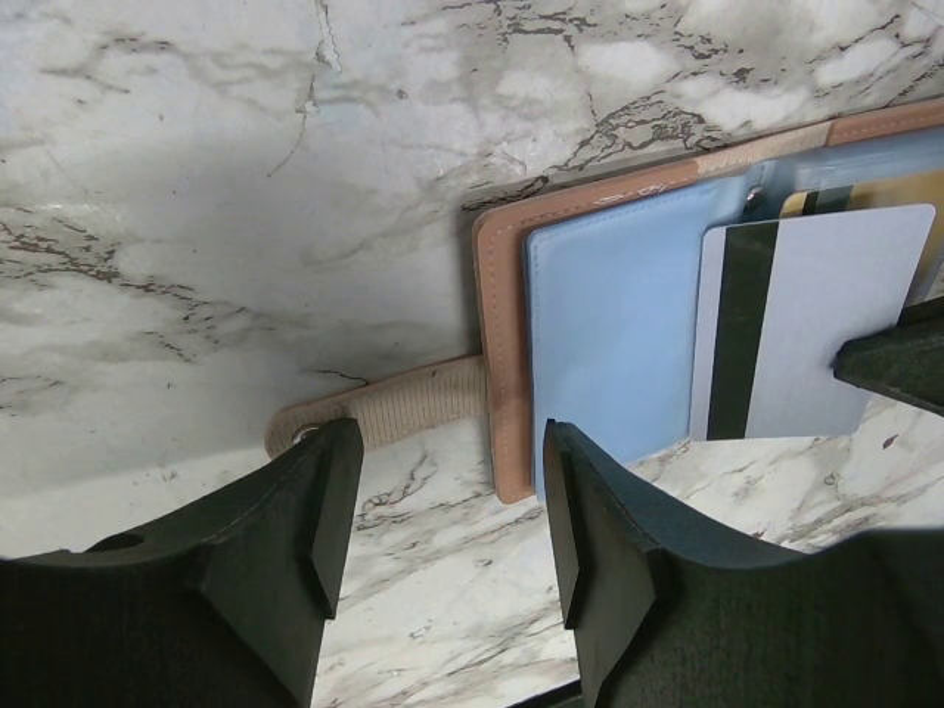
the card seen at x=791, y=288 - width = 0.059 m.
